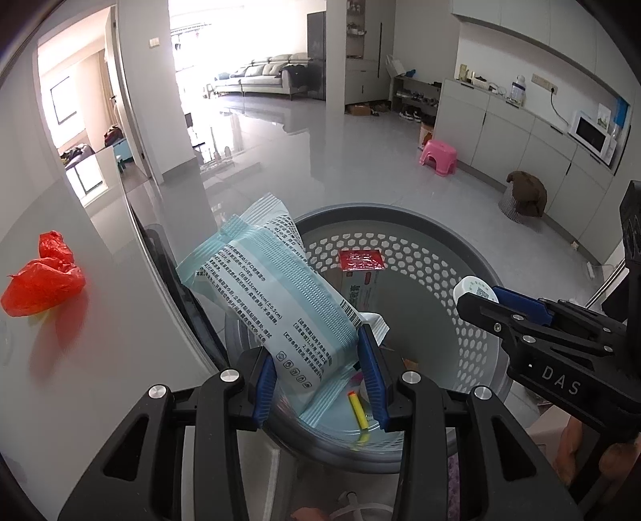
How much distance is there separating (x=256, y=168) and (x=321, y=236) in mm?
1773

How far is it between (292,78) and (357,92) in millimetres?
1287

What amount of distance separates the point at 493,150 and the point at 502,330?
221.0 cm

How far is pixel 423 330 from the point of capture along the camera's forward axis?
0.317 m

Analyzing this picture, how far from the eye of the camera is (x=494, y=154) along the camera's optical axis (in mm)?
1527

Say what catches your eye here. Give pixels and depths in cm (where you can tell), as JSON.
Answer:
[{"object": "crumpled red plastic bag", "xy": [41, 280]}, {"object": "pale blue wipes packet", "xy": [277, 296], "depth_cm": 9.9}]

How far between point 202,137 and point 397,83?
9.721ft

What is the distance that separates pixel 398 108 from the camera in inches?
121.81

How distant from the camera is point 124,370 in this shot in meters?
0.125

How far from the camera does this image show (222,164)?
6.226ft

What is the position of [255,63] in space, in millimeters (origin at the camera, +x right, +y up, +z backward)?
(-1527, 4777, -4075)

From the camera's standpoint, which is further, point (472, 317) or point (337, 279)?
point (337, 279)

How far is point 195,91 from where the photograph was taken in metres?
4.263

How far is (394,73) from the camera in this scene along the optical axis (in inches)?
105.39

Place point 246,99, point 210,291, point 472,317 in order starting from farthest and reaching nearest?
1. point 246,99
2. point 472,317
3. point 210,291

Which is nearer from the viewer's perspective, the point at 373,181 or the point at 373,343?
the point at 373,343

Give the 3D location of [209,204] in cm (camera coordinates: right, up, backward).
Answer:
(-75.2, 42.7, -149.8)

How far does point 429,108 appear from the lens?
8.899 feet
